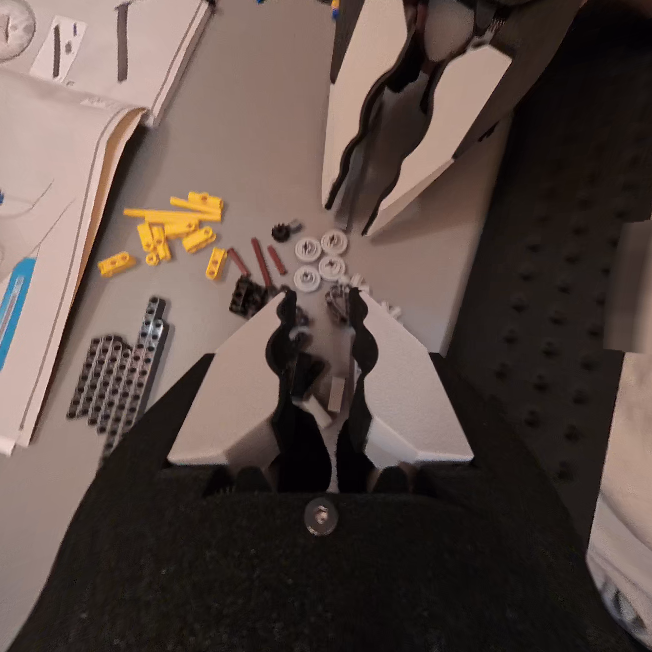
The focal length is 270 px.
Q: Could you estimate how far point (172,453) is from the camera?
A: The distance between the lens and point (172,453) is 6.4 cm.
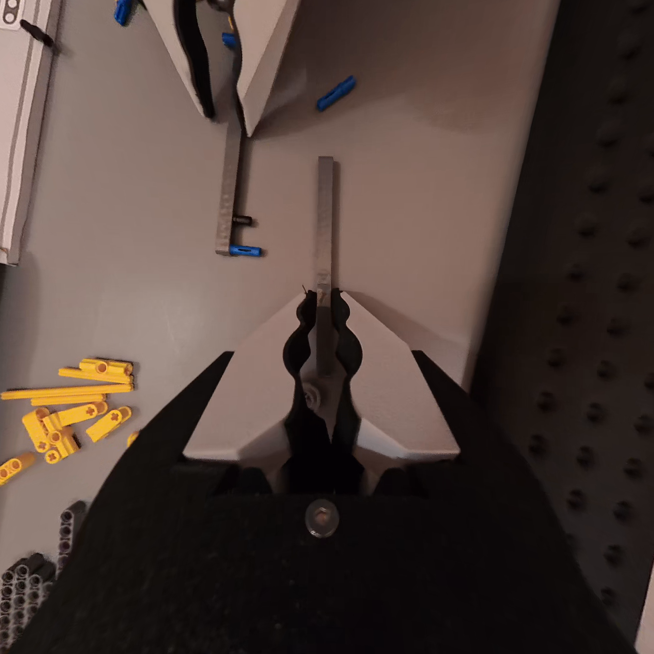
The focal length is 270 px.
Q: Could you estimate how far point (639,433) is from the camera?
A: The distance between the lens and point (639,433) is 13.1 cm.
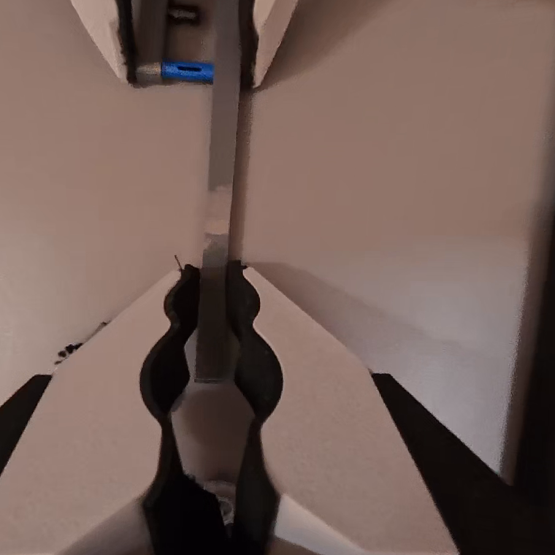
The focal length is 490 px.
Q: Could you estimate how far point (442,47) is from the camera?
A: The distance between the lens and point (442,47) is 16.3 cm.
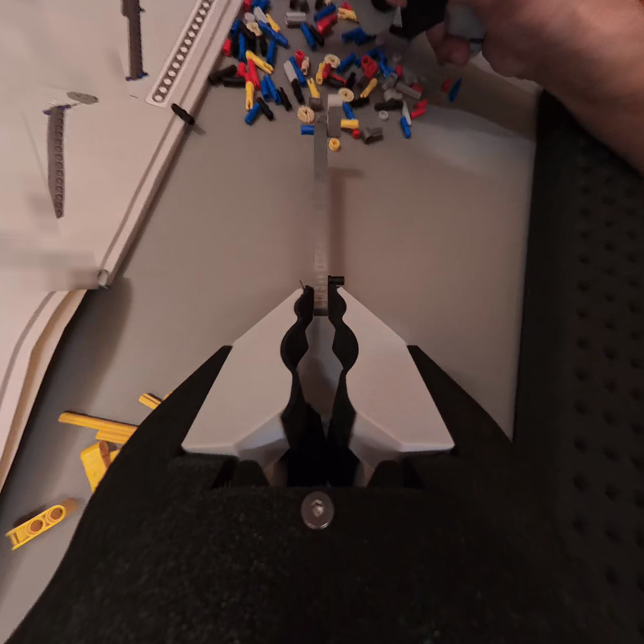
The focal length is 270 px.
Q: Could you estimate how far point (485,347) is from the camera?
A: The distance between the lens and point (485,347) is 19.1 cm.
